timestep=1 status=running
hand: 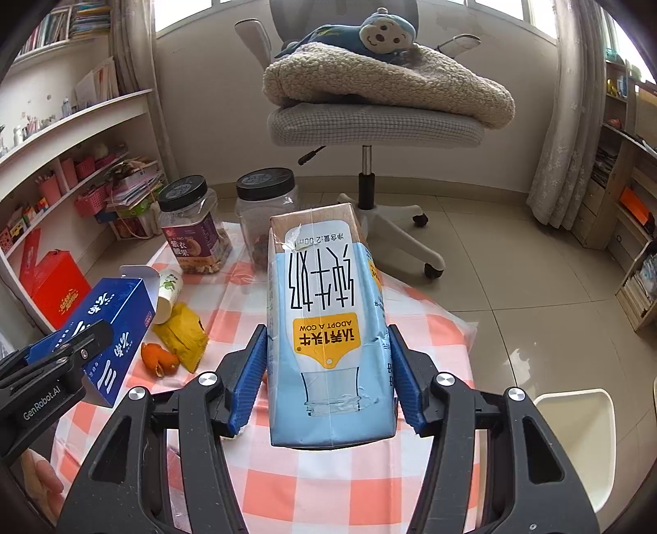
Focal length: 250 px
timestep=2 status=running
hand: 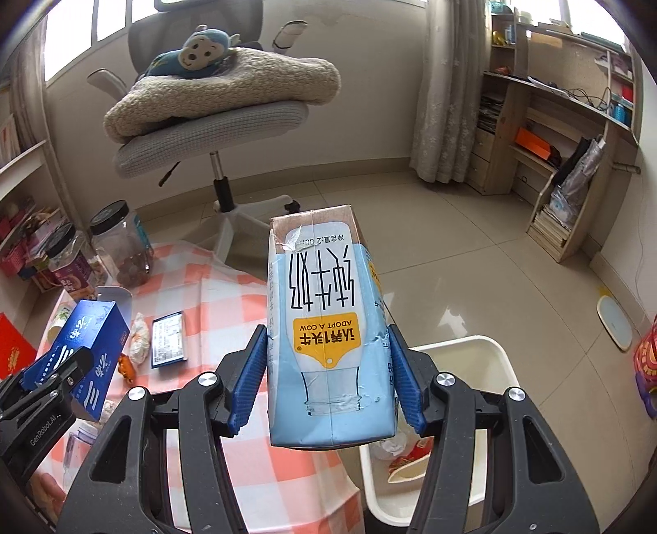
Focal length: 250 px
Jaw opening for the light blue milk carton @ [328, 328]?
2.0 inches.

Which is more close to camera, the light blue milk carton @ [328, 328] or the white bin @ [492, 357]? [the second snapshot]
The light blue milk carton.

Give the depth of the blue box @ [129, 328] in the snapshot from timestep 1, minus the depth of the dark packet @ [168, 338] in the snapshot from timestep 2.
-6.4 inches.

